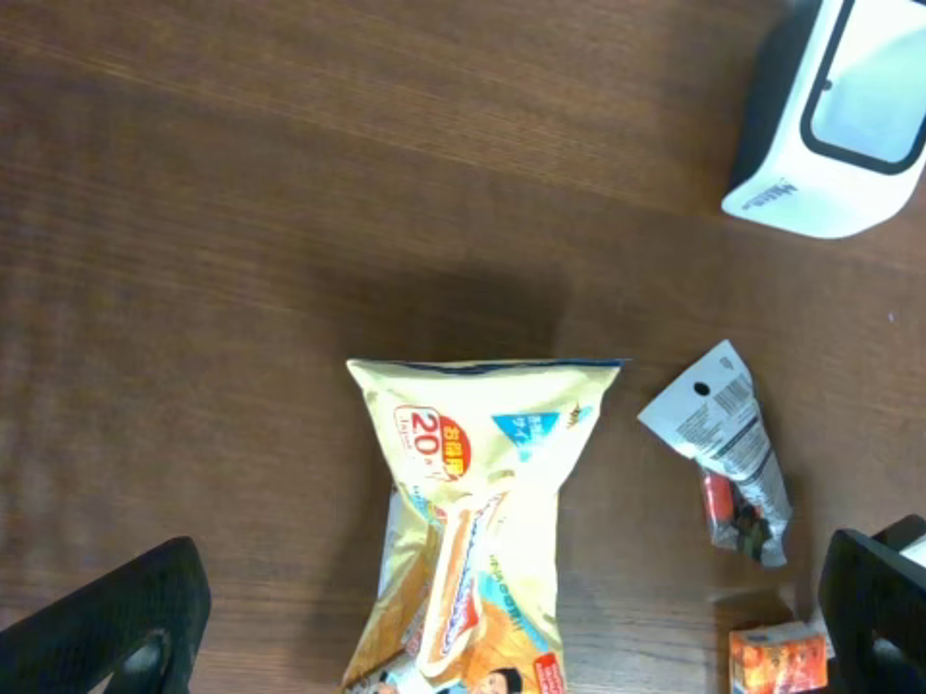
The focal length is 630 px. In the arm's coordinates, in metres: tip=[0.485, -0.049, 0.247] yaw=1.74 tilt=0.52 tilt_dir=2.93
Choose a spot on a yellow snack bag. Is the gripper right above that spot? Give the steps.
Yellow snack bag: pixel (485, 423)
Going straight down, the gripper lands at: (429, 434)
Error right in the image: about 0.026 m
Error up in the image: about 0.005 m
Image right, in the arm's axes = (cos(yaw), sin(yaw)) = (cos(1.74), sin(1.74)) = (-0.168, 0.986)
Image up, in the arm's axes = (-sin(yaw), cos(yaw)) = (-0.986, -0.168)
Move = error right * image right + error up * image up = 0.026 * (-0.168, 0.986) + 0.005 * (-0.986, -0.168) = (-0.009, 0.025) m
Target = tip + move = (0.485, -0.049) + (-0.009, 0.025) = (0.476, -0.024) m
Length of the move = sqrt((-0.009)^2 + 0.025^2) = 0.027 m
Lined up (within 0.02 m)? 0.027 >= 0.02, so no
